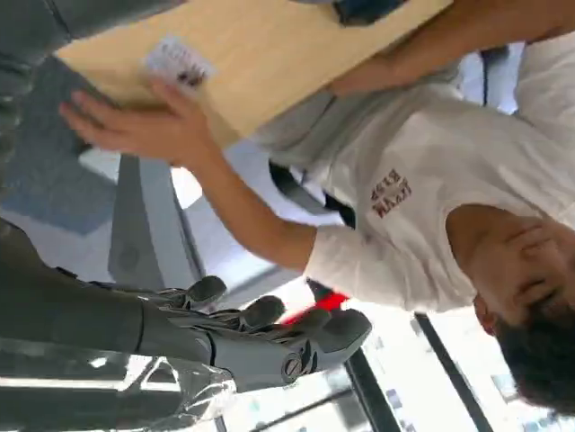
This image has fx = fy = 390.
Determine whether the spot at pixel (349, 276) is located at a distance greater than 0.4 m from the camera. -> yes
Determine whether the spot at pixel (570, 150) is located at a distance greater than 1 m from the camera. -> no
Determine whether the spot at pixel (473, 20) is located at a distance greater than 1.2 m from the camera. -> no
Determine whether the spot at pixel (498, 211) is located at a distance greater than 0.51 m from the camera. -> yes
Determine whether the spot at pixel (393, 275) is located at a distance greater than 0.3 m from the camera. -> yes
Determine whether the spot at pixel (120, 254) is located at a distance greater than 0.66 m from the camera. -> yes
